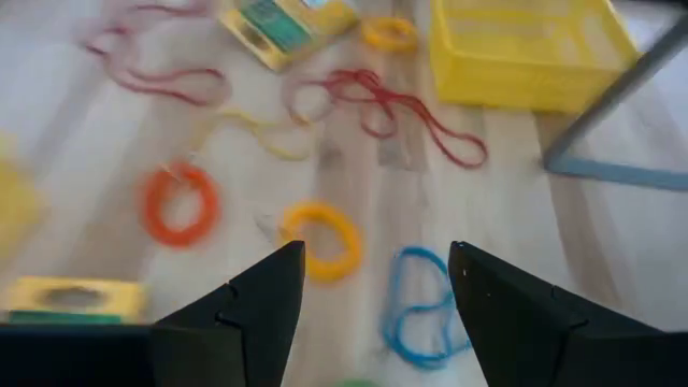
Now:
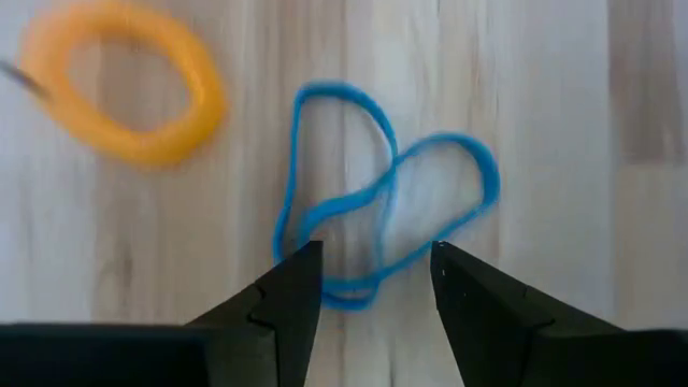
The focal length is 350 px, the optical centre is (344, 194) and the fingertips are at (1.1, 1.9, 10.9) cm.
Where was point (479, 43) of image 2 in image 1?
[490, 235]
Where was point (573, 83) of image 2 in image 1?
[545, 255]
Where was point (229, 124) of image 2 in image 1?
[364, 263]
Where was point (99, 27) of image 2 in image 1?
[311, 214]
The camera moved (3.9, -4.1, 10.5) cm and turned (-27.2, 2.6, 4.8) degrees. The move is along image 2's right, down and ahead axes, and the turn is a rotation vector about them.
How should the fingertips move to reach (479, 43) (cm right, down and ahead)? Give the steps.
Match in image 1: (490, 235)
Lens distortion: small
Without the rotation = (490, 235) rotated by (27.2, -2.6, -4.8) degrees = (476, 51)
Shift in y = 51 - 43 = 8 px, too small to triangulate
Estimated depth ~ 12.7 cm
Right of the camera = (x - centre x) * depth / focal length = (479 - 344) * 12.7 / 350 = 4.9 cm
Down from the camera = (y - centre y) * depth / focal length = (43 - 194) * 12.7 / 350 = -5.5 cm
Offset = (right, down, depth) - fingertips = (4.9, -5.5, 12.7) - (1.1, 1.9, 10.9) = (3.8, -7.4, 1.8) cm
If I closed now, would that point be between the fingertips? no
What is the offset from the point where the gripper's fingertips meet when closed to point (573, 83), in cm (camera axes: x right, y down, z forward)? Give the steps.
Match in image 1: (545, 255)
Lens distortion: small
Without the rotation = (545, 255) rotated by (27.2, -2.6, -4.8) degrees = (530, 68)
Shift in x = 530 - 573 = -43 px
Pixels from centre = 530 - 344 = 186 px
Depth = (focal length * move right - pixels from centre * move ahead) / shift = (350 * 3.9 - 186 * 10.5) / (-43) = (1365 - 1953) / (-43) = -588 / (-43) = 13.7 cm
Right of the camera = (x - centre x) * depth / focal length = (573 - 344) * 13.7 / 350 = 9.0 cm
Down from the camera = (y - centre y) * depth / focal length = (83 - 194) * 13.7 / 350 = -4.3 cm
Offset = (right, down, depth) - fingertips = (9.0, -4.3, 13.7) - (1.1, 1.9, 10.9) = (7.9, -6.2, 2.8) cm
If I closed now, would that point be between the fingertips? no
